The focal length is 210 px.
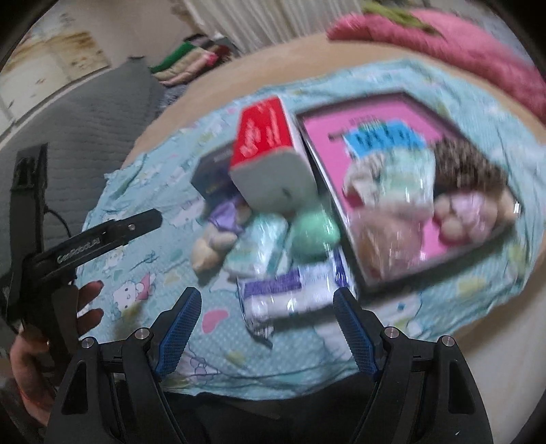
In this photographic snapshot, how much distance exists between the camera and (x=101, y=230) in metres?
0.108

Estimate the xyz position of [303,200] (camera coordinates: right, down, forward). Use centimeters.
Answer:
(3.9, -3.7, 23.4)

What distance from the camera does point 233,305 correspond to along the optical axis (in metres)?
0.213

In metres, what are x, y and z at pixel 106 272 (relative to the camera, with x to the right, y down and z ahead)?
(-0.353, 0.083, 0.350)

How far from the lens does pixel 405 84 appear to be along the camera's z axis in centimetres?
32.1

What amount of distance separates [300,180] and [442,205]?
153 millimetres

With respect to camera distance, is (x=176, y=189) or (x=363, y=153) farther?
(x=176, y=189)

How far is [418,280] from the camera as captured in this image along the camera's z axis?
0.150 m

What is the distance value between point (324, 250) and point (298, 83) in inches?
20.87

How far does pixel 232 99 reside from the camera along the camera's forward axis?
58.4 centimetres

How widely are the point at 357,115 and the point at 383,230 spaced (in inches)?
10.19

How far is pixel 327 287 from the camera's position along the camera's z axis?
6.25 inches

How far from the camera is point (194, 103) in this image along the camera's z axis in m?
0.773

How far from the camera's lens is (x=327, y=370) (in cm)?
15.1

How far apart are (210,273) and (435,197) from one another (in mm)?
279

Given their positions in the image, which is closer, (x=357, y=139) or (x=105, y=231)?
(x=105, y=231)

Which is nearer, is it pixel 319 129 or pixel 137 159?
pixel 319 129

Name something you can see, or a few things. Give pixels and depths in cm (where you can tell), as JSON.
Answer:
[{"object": "pale wrapped packet", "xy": [259, 242], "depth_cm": 21.9}, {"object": "shallow dark-rimmed tray", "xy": [338, 192]}]
